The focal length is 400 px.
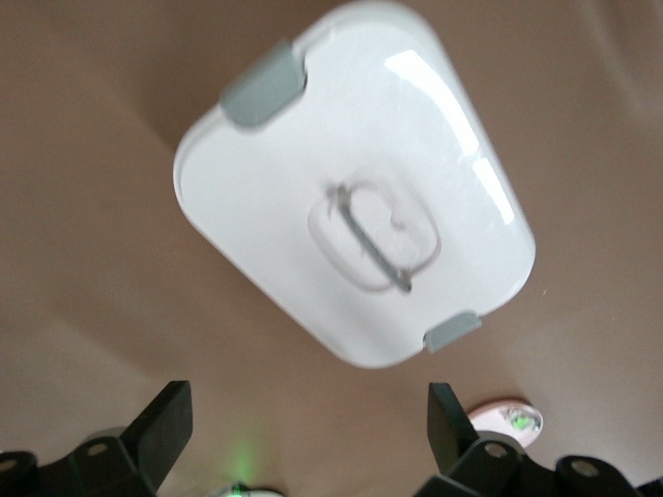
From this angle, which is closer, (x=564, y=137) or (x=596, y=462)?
(x=596, y=462)

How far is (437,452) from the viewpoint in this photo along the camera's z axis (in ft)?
0.450

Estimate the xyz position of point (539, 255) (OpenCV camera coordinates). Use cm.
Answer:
(30.0, 0.3, 58.6)

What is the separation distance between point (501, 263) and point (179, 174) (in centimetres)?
30.3

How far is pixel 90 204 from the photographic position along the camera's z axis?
18.56 inches

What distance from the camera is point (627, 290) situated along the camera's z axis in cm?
64.7

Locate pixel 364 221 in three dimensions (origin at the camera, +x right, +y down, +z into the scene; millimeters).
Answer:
(26, -28, 352)

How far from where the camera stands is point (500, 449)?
10.3 centimetres

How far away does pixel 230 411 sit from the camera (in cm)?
69.7

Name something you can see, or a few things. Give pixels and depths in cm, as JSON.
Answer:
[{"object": "container lid", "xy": [357, 197], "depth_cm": 33.8}]

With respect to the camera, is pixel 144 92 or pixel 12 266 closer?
pixel 144 92

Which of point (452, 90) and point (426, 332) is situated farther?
point (426, 332)

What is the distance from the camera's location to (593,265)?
0.610 m

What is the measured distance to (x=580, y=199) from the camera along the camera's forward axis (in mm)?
544

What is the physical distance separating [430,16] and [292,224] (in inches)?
10.29

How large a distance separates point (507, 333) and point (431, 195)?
1.389ft

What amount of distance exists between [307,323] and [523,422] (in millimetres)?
604

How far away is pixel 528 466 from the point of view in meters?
0.103
